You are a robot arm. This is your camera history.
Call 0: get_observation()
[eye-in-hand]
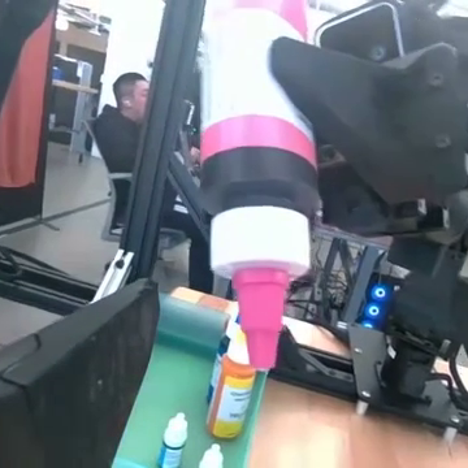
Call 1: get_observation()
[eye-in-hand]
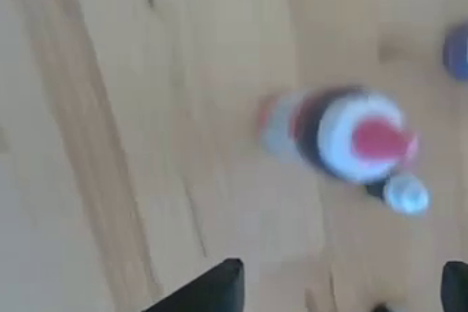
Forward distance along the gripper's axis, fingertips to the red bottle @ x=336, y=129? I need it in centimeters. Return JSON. {"estimate_cm": 4.3}
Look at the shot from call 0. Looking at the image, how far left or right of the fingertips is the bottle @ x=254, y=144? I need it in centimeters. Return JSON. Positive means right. {"right_cm": -1.5}
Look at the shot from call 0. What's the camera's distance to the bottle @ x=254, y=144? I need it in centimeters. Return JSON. {"estimate_cm": 10.8}
